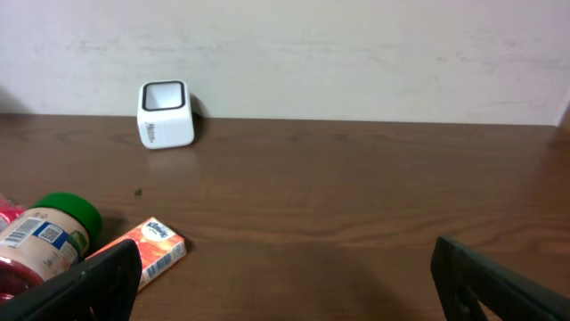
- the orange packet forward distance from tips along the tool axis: 15 centimetres
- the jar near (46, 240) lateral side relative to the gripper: Left
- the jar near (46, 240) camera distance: 24 centimetres
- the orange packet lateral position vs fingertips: Left 12 centimetres
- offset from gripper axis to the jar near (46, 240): Left 20 centimetres, down 9 centimetres
